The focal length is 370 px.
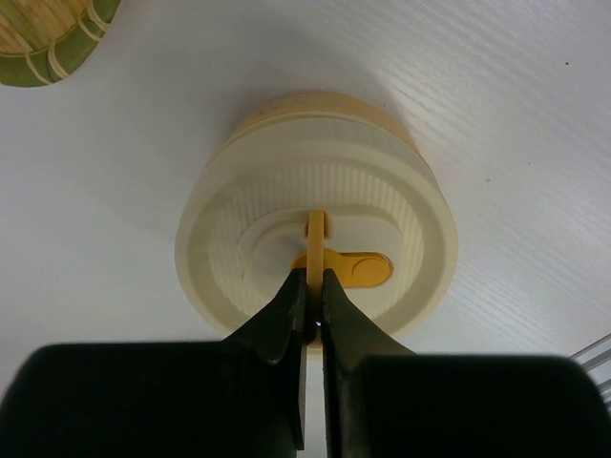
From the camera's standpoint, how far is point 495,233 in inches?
8.53

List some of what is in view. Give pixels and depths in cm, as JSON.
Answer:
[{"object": "cream ribbed lid", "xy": [286, 181], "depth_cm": 13.3}]

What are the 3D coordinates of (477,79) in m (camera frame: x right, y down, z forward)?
(0.077, -0.069, 0.170)

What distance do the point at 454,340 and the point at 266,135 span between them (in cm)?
21.6

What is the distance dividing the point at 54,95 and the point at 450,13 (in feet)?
0.640

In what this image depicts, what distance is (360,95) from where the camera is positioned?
7.03 inches

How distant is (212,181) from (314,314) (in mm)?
60

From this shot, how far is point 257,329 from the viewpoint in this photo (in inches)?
3.37

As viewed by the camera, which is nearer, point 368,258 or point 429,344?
point 368,258

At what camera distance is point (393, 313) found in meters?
0.167

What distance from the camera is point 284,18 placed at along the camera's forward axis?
16.2cm

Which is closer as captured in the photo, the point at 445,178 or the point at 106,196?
the point at 445,178

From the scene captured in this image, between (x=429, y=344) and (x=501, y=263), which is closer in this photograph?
(x=501, y=263)

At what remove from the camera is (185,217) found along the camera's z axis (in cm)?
14.3

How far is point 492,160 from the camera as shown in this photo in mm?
192

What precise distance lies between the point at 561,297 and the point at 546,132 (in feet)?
0.392

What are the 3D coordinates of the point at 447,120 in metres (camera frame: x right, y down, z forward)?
(0.067, -0.053, 0.182)

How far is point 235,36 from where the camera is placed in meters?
0.168
